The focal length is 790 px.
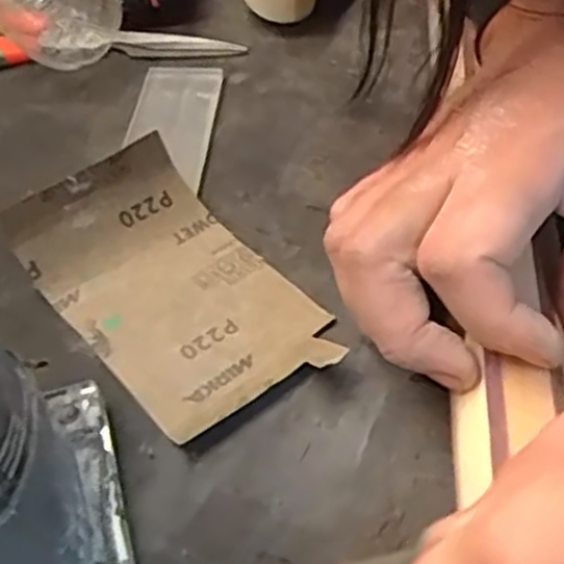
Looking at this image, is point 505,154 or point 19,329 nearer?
point 505,154

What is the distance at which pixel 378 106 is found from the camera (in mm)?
382

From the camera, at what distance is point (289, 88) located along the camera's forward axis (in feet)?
1.31

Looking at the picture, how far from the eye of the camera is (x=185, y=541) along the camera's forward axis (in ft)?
0.79

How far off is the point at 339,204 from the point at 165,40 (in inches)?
7.76

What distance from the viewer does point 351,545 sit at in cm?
23.7

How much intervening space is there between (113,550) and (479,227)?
5.43 inches

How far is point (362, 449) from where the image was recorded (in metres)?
0.26

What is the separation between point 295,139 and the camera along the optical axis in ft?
1.22

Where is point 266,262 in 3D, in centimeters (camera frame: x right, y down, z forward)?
(-0.5, -0.8, 31.7)

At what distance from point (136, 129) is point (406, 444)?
20.1 cm

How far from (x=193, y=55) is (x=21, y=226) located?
0.547 ft

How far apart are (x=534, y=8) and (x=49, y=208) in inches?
7.84

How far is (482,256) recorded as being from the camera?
0.738ft

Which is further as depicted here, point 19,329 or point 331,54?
point 331,54

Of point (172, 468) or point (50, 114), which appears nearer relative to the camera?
point (172, 468)

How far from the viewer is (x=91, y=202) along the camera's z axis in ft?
1.03

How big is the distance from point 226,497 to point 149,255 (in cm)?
11.0

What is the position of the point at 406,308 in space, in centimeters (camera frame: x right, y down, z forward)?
(3.9, 0.8, 24.2)

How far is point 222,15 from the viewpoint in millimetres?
450

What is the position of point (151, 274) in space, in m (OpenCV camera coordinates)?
(-0.050, -0.003, 0.316)

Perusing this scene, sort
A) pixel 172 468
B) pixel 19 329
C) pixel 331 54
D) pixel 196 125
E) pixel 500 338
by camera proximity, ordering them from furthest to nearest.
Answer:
pixel 331 54
pixel 196 125
pixel 19 329
pixel 172 468
pixel 500 338

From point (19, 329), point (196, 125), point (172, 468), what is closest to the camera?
point (172, 468)
